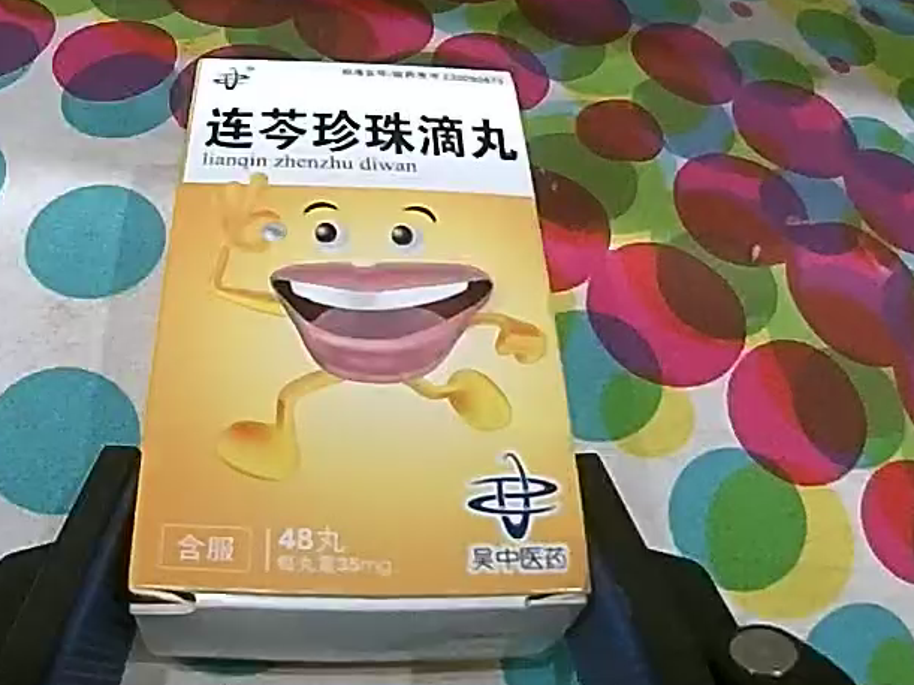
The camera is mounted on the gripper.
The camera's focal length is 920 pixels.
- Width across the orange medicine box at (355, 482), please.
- 5.0 centimetres
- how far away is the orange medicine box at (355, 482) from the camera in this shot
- 10.1 centimetres
